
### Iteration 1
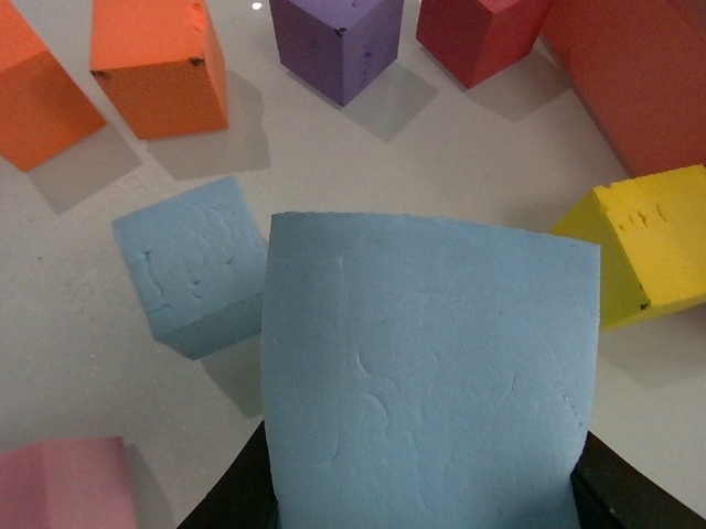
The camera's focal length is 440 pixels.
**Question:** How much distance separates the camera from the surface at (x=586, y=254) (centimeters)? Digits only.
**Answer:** 7.3

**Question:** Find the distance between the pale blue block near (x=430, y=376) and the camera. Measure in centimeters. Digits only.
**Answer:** 6.8

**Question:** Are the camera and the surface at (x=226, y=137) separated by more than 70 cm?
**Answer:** No.

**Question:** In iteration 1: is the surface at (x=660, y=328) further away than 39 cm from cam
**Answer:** No.

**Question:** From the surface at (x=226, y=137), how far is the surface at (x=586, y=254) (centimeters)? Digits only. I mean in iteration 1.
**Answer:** 26.2


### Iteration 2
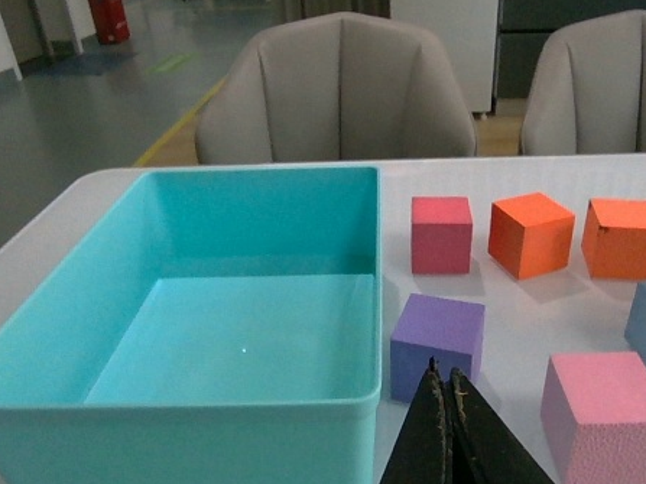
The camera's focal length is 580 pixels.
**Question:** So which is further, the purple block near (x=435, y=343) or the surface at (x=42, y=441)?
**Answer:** purple block near (x=435, y=343)

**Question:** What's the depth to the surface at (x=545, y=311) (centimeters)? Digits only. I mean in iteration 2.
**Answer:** 51.5

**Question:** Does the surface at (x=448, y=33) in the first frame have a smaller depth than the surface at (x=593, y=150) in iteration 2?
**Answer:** Yes.

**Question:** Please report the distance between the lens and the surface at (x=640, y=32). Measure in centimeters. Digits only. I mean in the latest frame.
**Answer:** 95.9

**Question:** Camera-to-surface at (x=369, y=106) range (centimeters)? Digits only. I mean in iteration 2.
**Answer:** 100.4

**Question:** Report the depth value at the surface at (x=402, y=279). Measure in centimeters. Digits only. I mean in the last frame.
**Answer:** 57.6

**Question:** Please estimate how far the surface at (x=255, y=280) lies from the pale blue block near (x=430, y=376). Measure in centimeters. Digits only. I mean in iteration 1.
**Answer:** 12.9

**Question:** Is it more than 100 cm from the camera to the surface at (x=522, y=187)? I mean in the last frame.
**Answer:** No.

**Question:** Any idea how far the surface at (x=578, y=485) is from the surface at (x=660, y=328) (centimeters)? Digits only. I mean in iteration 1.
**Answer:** 23.0

